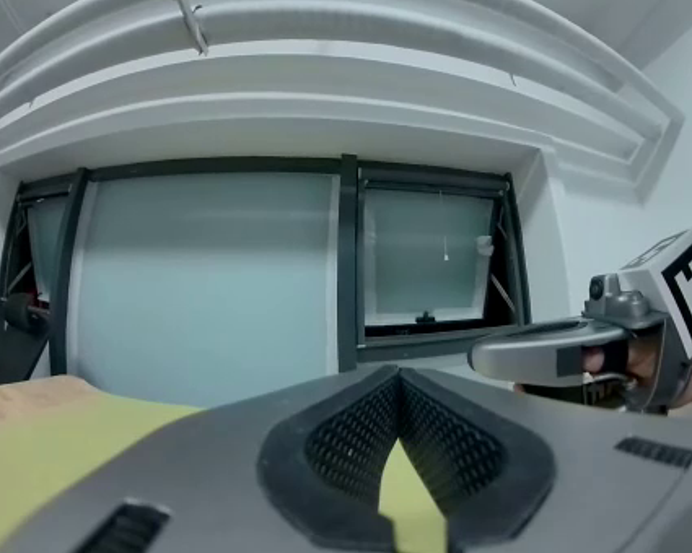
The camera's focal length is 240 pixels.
[INFO] pixel <481, 210>/pixel <341, 143> farther from lens: pixel <481, 210>
[INFO] pixel <468, 301>/pixel <510, 259> farther from lens: pixel <468, 301>
[INFO] pixel <479, 311>/pixel <525, 168> farther from lens: pixel <479, 311>
[INFO] distance pixel <468, 301> to pixel <481, 210>: 0.560 m
[INFO] measured depth of pixel <251, 265>: 1.148 m
[INFO] d(pixel <510, 259>, pixel <341, 143>): 1.032 m
